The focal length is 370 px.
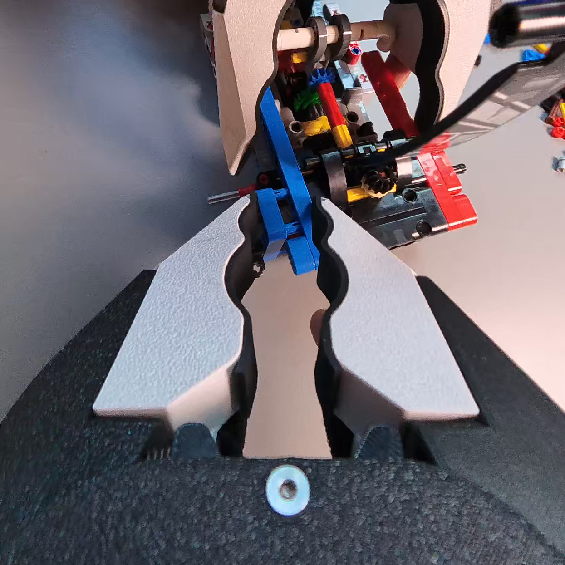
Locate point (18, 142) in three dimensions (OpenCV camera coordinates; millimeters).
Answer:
(-134, -73, 182)

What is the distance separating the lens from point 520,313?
0.210 m

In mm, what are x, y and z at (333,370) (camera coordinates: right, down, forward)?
(10, 16, 74)

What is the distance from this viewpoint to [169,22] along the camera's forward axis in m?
0.207

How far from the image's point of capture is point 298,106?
0.174 m

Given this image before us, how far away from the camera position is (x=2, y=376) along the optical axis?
165 mm

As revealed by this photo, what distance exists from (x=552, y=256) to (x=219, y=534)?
0.249 meters

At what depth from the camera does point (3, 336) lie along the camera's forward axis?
0.550ft

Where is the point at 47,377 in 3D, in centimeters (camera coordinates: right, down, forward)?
(-4.3, 1.7, 7.2)

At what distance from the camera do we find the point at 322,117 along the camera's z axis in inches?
6.75

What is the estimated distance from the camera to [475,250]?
0.698 feet

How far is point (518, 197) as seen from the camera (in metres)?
0.225

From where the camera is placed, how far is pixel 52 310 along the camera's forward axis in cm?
17.2

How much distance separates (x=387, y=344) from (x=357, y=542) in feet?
0.118

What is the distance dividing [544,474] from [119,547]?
60mm

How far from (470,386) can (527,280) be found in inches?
7.24
